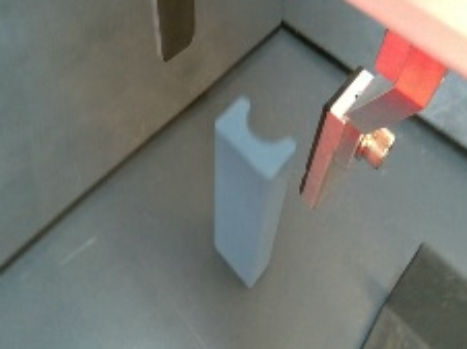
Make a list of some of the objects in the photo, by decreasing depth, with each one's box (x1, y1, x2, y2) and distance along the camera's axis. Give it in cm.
blue notched block: [215, 97, 295, 287], 16.4 cm
red block: [376, 31, 446, 112], 8.6 cm

